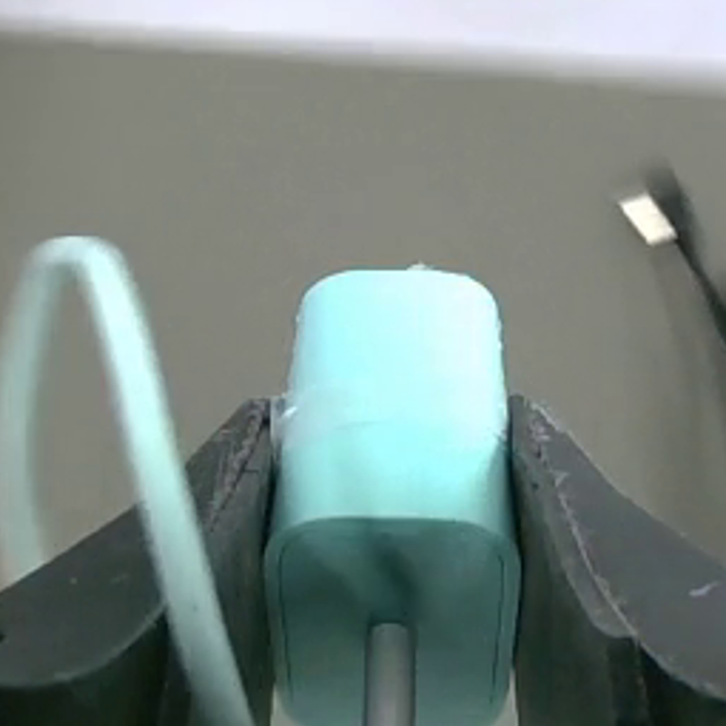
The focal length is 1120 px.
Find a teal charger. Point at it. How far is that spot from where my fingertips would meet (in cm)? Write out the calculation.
Where the fingertips would meet: at (394, 427), depth ≈ 14.9 cm
Teal charger: at (394, 530), depth ≈ 11.5 cm
Ahead = object depth − fingertip depth = 11.5 − 14.9 = -3.4 cm
Right of the fingertips ≈ 0.0 cm
Down from the fingertips ≈ 0.6 cm
Straight-line distance = √(ahead² + right² + down²) = √((-3.4)² + 0.0² + 0.6²) = 3.5 cm
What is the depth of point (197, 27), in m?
0.679
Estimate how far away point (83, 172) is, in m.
0.635
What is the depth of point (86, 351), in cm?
58.4
